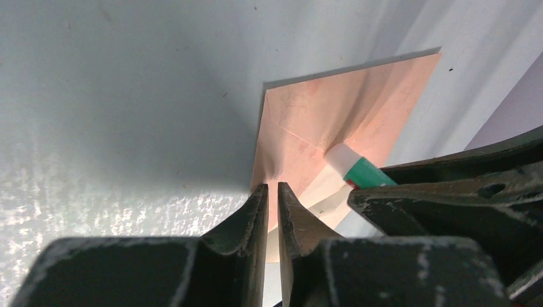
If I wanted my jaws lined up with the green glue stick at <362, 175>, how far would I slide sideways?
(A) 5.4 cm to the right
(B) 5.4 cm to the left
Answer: A
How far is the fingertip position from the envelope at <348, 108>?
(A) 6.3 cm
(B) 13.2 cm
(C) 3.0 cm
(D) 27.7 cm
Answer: A
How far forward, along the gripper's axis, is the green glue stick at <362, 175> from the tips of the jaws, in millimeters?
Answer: 12 mm
